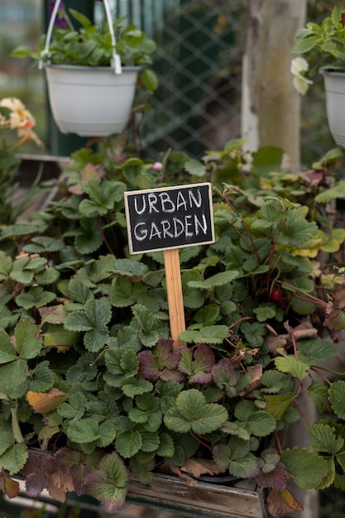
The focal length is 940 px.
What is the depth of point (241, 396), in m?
1.037
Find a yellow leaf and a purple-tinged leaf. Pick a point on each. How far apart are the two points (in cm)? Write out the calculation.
Yellow leaf: pixel (45, 400), depth ~ 102.3 cm
Purple-tinged leaf: pixel (108, 482), depth ~ 98.9 cm
Gap across the image ~ 10.9 cm
Depth gap = 102.3 - 98.9 = 3.4 cm
Total distance = sqrt(gap across the image**2 + depth gap**2) = sqrt(10.9**2 + 3.4**2) = 11.4 cm
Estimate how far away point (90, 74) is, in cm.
138.6
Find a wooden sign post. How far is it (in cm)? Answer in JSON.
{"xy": [170, 233], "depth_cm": 104.5}
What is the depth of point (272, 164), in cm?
141.0
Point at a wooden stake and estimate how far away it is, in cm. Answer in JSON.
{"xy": [174, 295], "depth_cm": 106.2}
